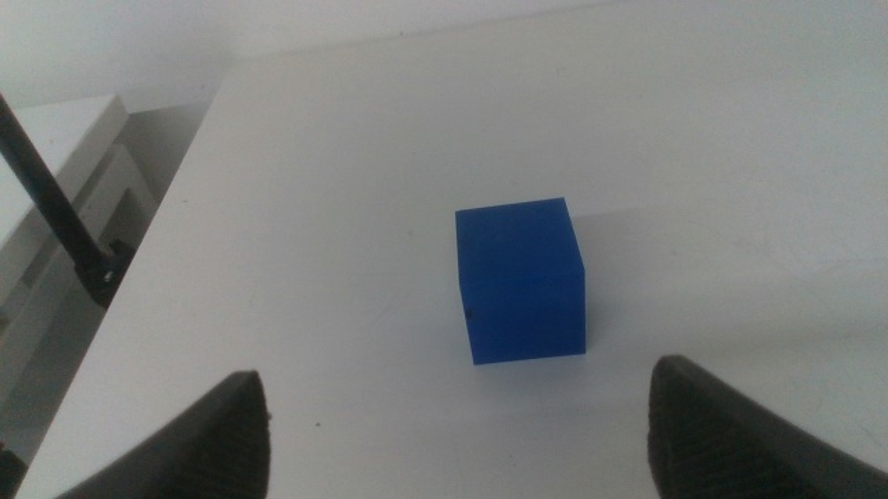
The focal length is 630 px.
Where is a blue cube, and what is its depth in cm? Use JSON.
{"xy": [521, 282], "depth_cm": 23.2}
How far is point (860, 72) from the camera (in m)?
0.415
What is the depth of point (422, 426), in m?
0.249
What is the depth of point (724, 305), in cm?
27.3
